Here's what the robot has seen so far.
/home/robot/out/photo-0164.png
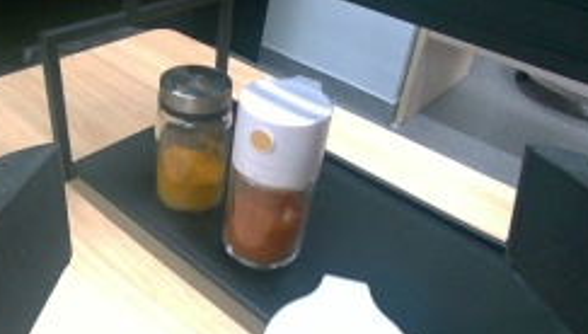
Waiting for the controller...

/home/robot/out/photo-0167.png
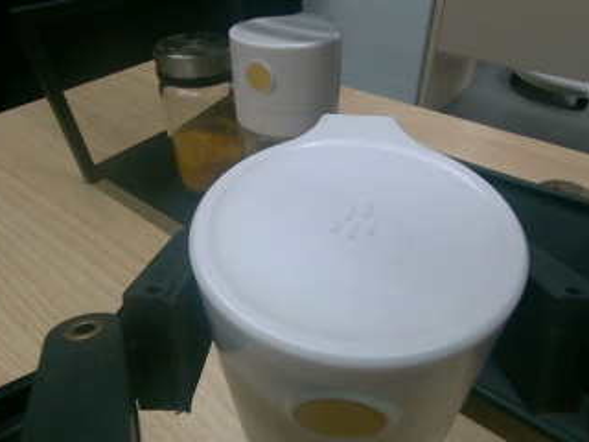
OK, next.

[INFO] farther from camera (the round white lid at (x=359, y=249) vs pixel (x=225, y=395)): pixel (x=225, y=395)
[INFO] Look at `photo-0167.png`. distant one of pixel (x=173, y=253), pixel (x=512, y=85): pixel (x=512, y=85)
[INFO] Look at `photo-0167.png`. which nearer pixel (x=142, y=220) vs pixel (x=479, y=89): pixel (x=142, y=220)
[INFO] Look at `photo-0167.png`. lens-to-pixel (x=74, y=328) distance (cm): 7
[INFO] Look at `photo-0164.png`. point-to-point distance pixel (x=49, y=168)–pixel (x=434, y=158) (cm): 52
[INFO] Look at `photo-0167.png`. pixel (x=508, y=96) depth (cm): 198
